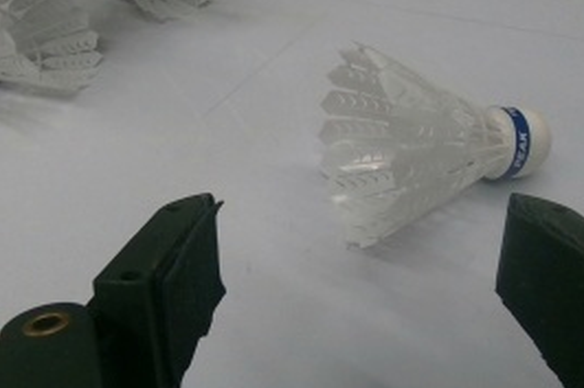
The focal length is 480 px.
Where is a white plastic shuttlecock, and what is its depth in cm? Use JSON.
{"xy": [413, 143], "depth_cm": 13.7}
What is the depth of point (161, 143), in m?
0.213
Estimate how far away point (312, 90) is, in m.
0.231
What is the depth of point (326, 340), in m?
0.141
